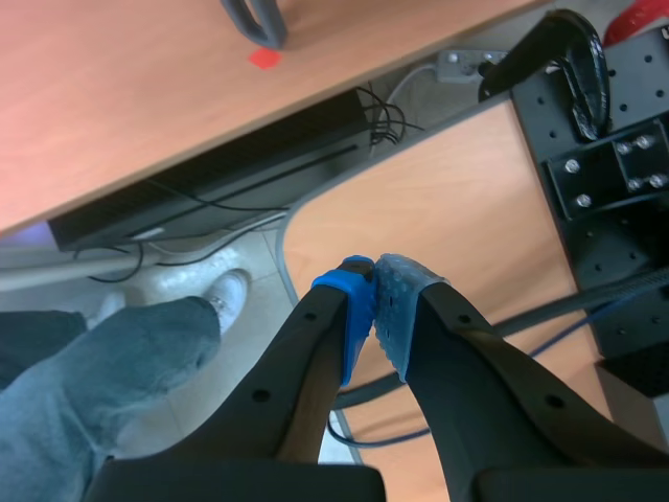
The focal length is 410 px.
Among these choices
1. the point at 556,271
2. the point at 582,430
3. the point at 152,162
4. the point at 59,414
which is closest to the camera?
the point at 582,430

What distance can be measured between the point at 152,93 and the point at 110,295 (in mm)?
871

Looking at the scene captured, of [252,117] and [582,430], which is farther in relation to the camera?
[252,117]

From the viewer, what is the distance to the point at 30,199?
0.404m

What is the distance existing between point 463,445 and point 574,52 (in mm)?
351

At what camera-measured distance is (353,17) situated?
0.365 metres

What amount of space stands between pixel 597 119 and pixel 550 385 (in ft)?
1.100

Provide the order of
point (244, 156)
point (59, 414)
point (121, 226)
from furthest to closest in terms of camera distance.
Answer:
point (59, 414) > point (121, 226) > point (244, 156)

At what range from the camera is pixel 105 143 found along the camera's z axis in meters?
0.394

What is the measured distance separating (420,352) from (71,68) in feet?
1.465

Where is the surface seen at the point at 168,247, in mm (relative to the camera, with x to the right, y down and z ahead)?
(-475, -33, 1151)

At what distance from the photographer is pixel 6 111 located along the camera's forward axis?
38.9cm

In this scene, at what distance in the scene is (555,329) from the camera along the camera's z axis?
36.4cm

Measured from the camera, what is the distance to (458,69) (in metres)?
1.020

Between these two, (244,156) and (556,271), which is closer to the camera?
(556,271)

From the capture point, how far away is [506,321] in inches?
13.65

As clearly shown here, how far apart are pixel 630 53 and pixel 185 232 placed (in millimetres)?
790

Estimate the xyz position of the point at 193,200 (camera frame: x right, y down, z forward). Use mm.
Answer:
(-201, -82, 572)

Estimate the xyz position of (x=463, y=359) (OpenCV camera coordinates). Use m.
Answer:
(0.025, 0.020, 0.083)

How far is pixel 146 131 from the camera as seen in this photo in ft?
1.280

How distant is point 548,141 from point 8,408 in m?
0.821

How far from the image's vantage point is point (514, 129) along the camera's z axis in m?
0.352

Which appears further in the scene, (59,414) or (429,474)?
(59,414)
